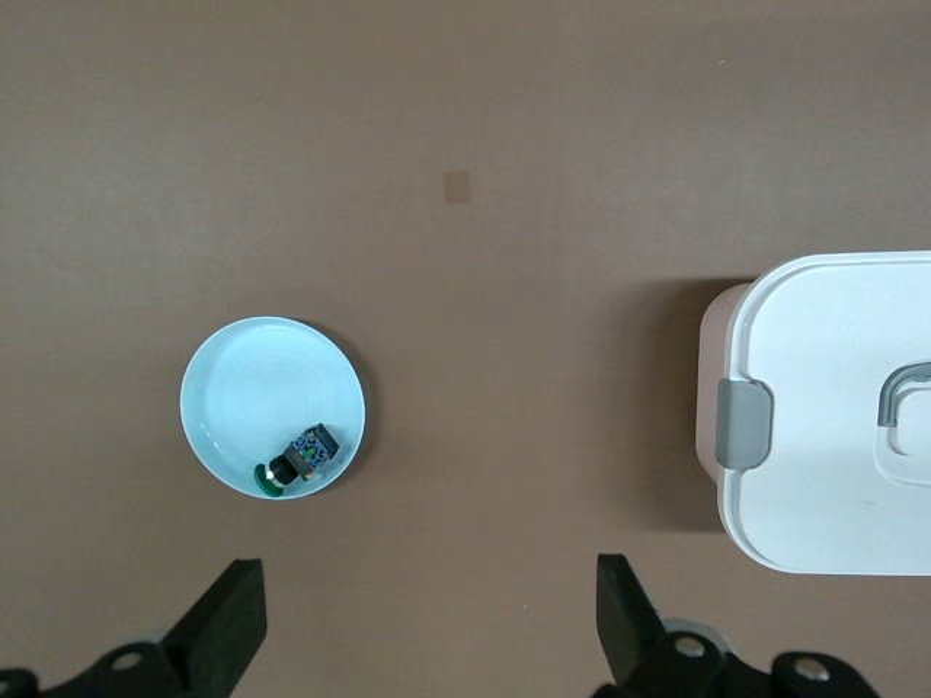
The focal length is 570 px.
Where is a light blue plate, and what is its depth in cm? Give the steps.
Pixel: (266, 378)
Opposite edges: (181, 408), (364, 408)
Size in pixels = 364 − 181 = 183 px
Physical size ≈ 18.5 cm
Depth = focal length × physical size / size in pixels = 570 × 18.5 / 183 = 57.6 cm
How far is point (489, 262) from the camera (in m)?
0.54
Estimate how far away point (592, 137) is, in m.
0.52
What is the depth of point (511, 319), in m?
0.55
